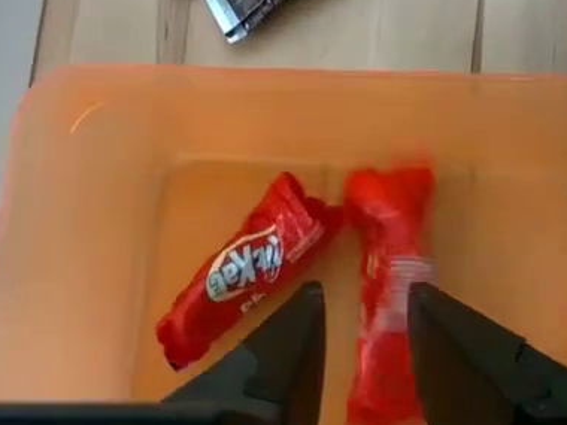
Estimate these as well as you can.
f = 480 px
What is the direct line distance between the spot at (x=166, y=340) and the spot at (x=478, y=424)?
A) 6.3 cm
B) 3.3 cm
C) 11.9 cm
C
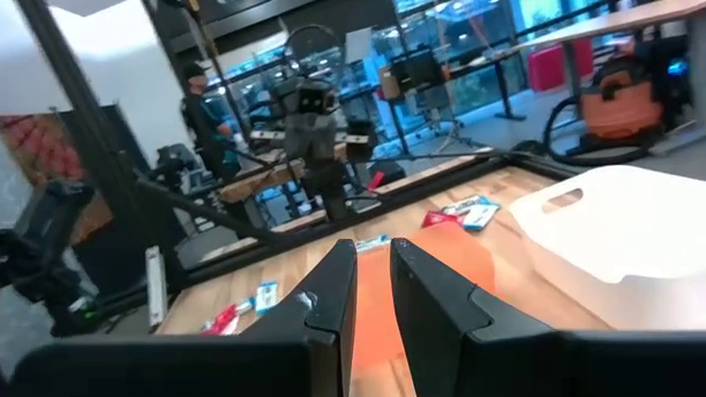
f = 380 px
What is the direct line distance between the spot at (x=378, y=189) and the spot at (x=590, y=60)?
A) 296.4 cm
B) 434.3 cm
C) 202.2 cm
B
